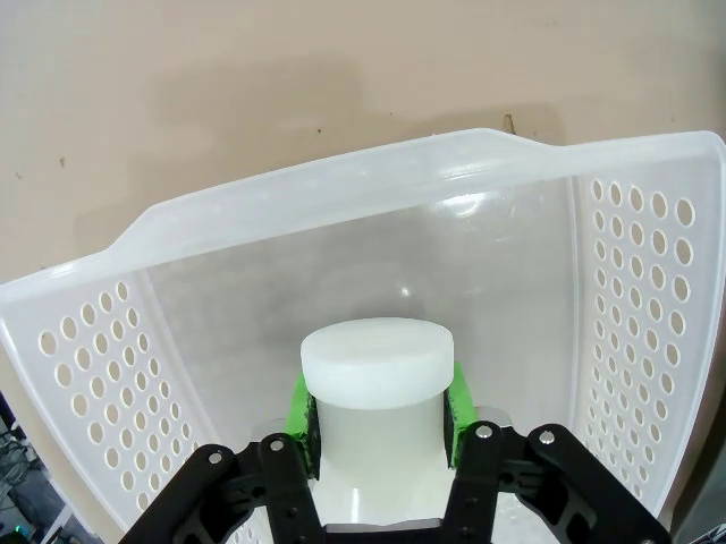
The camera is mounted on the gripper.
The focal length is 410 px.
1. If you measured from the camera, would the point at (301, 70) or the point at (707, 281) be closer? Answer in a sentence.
Out of the point at (301, 70) and the point at (707, 281), closest to the camera is the point at (707, 281).
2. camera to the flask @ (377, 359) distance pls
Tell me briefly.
The depth of the flask @ (377, 359) is 0.120 metres.
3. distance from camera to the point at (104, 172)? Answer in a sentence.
From the viewpoint of this photo, the point at (104, 172) is 0.148 metres away.
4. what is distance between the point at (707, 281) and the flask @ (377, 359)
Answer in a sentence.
Going straight from the point at (707, 281) to the flask @ (377, 359) covers 0.102 metres.
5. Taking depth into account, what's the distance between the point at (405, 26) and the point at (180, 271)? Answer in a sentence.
The direct distance between the point at (405, 26) and the point at (180, 271) works out to 0.131 metres.
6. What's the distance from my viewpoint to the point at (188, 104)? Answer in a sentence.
Along the camera's viewing axis, the point at (188, 104) is 0.141 metres out.
